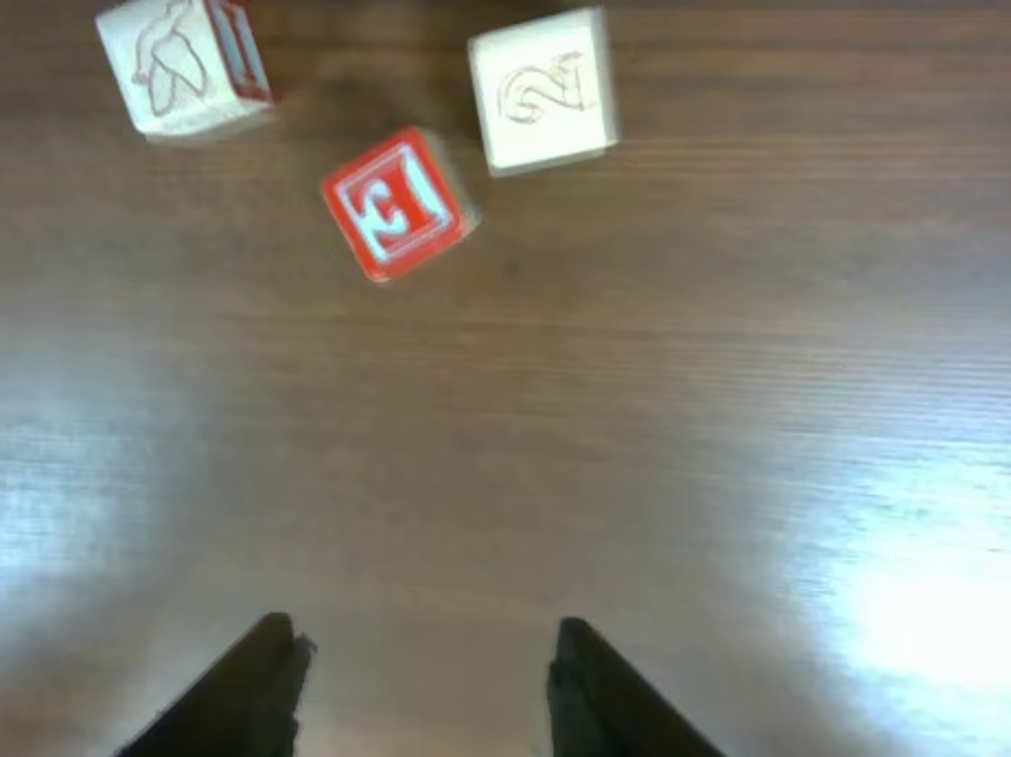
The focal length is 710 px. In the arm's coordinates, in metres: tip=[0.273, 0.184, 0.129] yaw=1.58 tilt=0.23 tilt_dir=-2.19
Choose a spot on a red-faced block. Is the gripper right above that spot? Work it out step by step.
Red-faced block: at (399, 206)
Where the gripper would land: (505, 377)
Gap right in the image: about -0.027 m
Gap up in the image: about 0.054 m
Image right, in the arm's axes = (cos(yaw), sin(yaw)) = (cos(1.58), sin(1.58)) = (-0.009, 1.000)
Image up, in the arm's axes = (-sin(yaw), cos(yaw)) = (-1.000, -0.009)
Move = gap right * image right + gap up * image up = -0.027 * (-0.009, 1.000) + 0.054 * (-1.000, -0.009) = (-0.054, -0.027) m
New position = tip + move = (0.273, 0.184) + (-0.054, -0.027) = (0.219, 0.157) m
Distance to move = sqrt((-0.054)^2 + (-0.027)^2) = 0.060 m
Lined up (within 0.02 m)? 0.060 >= 0.02, so no
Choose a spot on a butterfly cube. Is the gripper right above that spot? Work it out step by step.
Butterfly cube: at (541, 62)
Where the gripper would land: (505, 377)
Gap right in the image: about 0.009 m
Gap up in the image: about 0.088 m
Image right, in the arm's axes = (cos(yaw), sin(yaw)) = (cos(1.58), sin(1.58)) = (-0.009, 1.000)
Image up, in the arm's axes = (-sin(yaw), cos(yaw)) = (-1.000, -0.009)
Move = gap right * image right + gap up * image up = 0.009 * (-0.009, 1.000) + 0.088 * (-1.000, -0.009) = (-0.088, 0.008) m
New position = tip + move = (0.273, 0.184) + (-0.088, 0.008) = (0.185, 0.192) m
Distance to move = sqrt((-0.088)^2 + 0.008^2) = 0.088 m
Lined up (within 0.02 m)? 0.088 >= 0.02, so no
